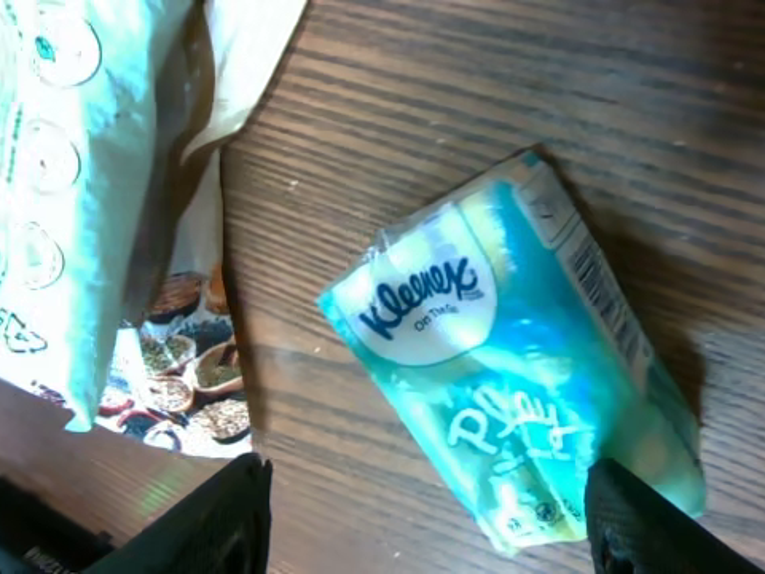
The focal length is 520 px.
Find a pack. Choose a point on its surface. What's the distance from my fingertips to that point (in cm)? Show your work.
Where the fingertips would meet: at (442, 474), depth ≈ 9.5 cm
Pack: at (512, 383), depth ≈ 10.0 cm
Ahead = object depth - fingertip depth = 10.0 - 9.5 = 0.5 cm
Right of the fingertips ≈ 1.3 cm
Down from the fingertips ≈ -1.6 cm
Straight-line distance = √(ahead² + right² + down²) = √(0.5² + 1.3² + (-1.6)²) = 2.1 cm
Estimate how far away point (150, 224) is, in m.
0.118
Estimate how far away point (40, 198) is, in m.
0.095
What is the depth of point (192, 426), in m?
0.164
